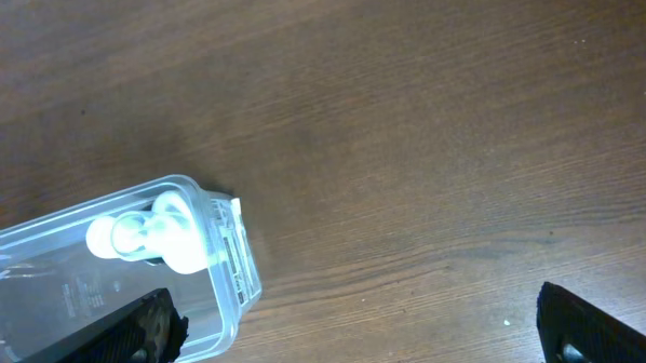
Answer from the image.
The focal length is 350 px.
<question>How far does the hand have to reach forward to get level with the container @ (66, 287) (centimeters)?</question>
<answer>About 21.1 cm</answer>
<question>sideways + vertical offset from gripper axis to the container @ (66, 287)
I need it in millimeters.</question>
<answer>Left: 292 mm, down: 184 mm</answer>
